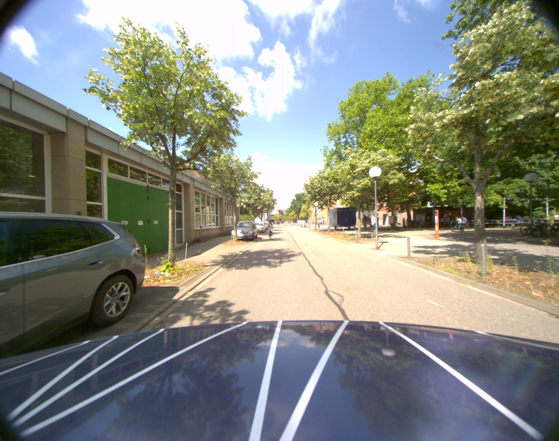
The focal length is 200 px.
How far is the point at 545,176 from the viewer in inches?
776

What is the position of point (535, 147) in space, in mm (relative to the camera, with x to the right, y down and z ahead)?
(6677, -1978, 5137)

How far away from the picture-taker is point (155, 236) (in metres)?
10.3

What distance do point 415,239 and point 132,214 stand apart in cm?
1604

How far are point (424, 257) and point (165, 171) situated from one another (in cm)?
989

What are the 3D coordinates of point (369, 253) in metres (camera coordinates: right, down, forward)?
(4.32, 1.49, 9.56)

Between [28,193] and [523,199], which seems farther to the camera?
[523,199]

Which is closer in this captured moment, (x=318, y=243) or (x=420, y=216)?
(x=318, y=243)

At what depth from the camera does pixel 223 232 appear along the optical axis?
824 inches

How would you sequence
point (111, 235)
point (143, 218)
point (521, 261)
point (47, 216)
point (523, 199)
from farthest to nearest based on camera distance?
point (523, 199)
point (143, 218)
point (521, 261)
point (47, 216)
point (111, 235)

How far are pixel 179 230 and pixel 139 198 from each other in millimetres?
3912

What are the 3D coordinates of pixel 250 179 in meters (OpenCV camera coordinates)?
(-2.12, -3.00, 13.69)

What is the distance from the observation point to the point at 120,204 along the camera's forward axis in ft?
26.7

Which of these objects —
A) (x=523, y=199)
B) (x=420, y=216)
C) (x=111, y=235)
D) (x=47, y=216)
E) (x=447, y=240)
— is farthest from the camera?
(x=420, y=216)

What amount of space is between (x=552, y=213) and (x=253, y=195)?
30.4 meters

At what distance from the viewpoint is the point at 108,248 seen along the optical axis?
3126 mm

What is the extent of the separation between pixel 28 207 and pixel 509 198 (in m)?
33.6

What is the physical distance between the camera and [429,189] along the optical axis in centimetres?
1801

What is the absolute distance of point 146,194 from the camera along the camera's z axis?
964 centimetres

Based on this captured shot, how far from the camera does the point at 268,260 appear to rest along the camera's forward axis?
27.4 ft

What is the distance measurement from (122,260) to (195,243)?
1209cm

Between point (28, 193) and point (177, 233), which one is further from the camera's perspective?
point (177, 233)

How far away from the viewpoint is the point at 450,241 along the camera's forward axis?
11.4 m
